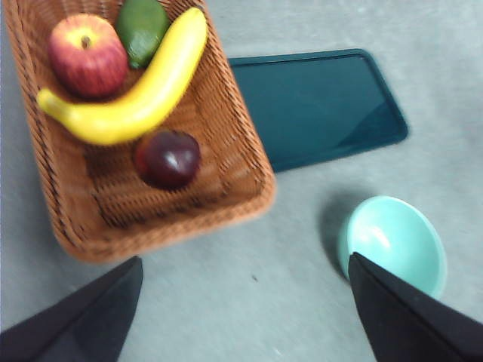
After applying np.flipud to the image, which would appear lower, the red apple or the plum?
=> the red apple
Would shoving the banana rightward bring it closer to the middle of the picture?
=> yes
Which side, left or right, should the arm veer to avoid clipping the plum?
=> right
